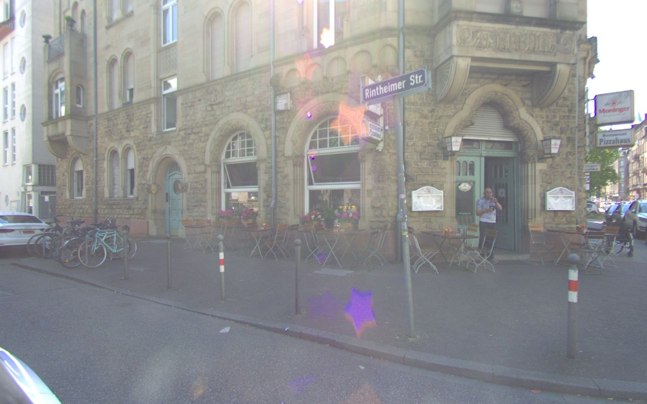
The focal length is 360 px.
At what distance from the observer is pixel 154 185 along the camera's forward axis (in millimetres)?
13634

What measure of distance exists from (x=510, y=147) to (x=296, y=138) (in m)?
5.56

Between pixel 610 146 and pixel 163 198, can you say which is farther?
pixel 163 198

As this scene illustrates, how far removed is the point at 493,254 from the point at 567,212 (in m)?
2.44

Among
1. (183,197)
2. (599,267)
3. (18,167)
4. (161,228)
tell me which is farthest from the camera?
(18,167)

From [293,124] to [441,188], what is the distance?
426cm

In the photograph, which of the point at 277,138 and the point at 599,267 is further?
the point at 277,138

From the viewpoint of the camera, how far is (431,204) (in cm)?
835

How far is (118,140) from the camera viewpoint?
15.0 meters

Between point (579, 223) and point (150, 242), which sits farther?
point (150, 242)

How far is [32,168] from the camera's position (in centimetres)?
2024

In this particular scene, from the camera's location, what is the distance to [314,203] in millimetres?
10463

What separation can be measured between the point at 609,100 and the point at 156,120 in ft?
46.7

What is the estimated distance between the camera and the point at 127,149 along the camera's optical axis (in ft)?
48.8

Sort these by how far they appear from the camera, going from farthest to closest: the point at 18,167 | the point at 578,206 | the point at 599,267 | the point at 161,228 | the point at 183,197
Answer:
the point at 18,167
the point at 161,228
the point at 183,197
the point at 578,206
the point at 599,267

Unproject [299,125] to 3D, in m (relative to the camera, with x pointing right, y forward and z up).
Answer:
(-0.65, 9.81, 2.04)

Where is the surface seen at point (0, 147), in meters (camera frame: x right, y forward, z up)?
(-21.48, 23.21, 3.52)

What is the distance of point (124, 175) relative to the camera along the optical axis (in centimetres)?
1499

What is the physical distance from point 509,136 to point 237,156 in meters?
8.11

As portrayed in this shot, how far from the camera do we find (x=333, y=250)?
797 centimetres

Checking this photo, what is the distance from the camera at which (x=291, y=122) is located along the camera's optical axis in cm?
994

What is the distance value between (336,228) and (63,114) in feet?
56.9

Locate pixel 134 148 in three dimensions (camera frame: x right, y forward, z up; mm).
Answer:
(-7700, 14391, 2101)
